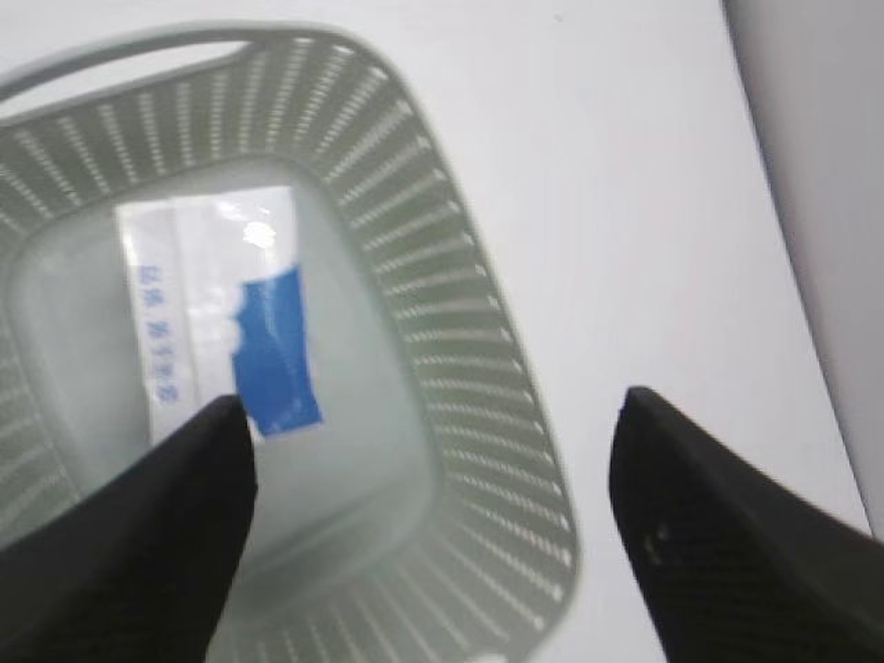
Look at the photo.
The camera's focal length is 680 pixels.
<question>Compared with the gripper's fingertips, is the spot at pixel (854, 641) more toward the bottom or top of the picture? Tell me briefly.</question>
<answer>The spot at pixel (854, 641) is closer to the bottom edge than the gripper's fingertips.</answer>
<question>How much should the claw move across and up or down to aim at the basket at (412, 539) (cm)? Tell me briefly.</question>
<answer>Slide 0.9 centimetres to the left and 13.1 centimetres down.</answer>
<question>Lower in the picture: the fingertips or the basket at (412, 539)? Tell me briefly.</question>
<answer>The basket at (412, 539) is lower in the picture.</answer>
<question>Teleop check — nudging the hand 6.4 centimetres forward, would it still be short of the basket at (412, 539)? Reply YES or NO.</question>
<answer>YES</answer>
